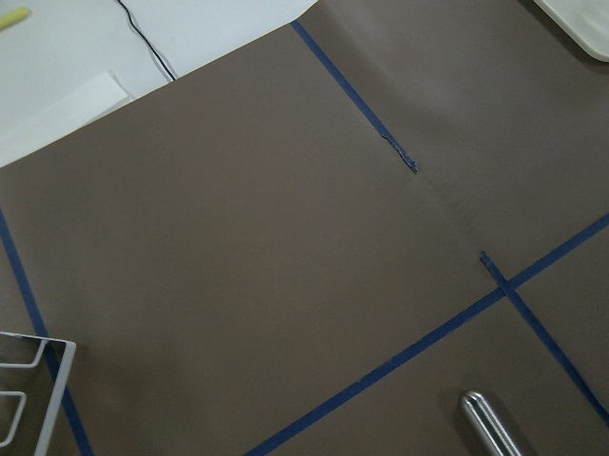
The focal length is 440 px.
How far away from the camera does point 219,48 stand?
57.5cm

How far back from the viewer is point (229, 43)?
22.74 inches

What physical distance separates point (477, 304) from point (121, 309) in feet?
1.09

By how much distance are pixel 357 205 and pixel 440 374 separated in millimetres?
175

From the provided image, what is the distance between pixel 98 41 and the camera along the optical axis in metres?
0.60

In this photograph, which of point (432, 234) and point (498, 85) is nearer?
point (432, 234)

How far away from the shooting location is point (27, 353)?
0.40m

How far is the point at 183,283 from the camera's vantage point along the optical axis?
422mm

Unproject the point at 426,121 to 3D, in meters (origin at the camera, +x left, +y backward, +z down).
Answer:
(-0.131, -0.475, -0.118)

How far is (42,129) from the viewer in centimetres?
54.5

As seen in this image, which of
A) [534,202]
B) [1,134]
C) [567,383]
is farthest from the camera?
[1,134]

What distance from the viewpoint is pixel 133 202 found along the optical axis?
17.73 inches

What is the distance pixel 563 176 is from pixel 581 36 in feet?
0.61

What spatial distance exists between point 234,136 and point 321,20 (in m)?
0.18

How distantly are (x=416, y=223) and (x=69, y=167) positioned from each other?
363mm

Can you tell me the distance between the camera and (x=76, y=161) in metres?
0.47

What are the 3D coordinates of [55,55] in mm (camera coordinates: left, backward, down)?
(335, -593, -236)

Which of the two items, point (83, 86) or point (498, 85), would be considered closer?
point (498, 85)

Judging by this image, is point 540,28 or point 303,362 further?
point 540,28

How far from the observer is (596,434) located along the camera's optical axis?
370 mm

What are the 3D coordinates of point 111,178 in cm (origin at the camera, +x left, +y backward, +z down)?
(20.1, -46.0, -5.5)

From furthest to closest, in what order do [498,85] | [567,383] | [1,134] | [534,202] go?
[1,134] > [498,85] > [534,202] > [567,383]

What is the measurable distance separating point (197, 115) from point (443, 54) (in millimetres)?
287
